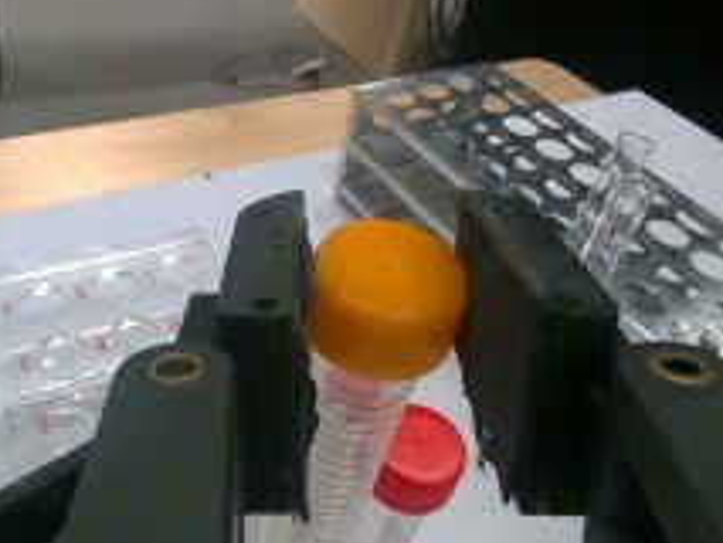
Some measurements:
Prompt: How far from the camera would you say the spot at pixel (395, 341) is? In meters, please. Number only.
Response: 0.096

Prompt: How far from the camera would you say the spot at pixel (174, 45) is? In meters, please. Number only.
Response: 2.029

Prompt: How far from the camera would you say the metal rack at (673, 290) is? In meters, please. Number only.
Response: 0.304

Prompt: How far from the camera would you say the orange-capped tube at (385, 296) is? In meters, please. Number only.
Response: 0.095

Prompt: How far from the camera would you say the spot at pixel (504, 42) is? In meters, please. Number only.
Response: 1.519

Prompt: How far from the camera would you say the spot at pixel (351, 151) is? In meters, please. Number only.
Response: 0.406

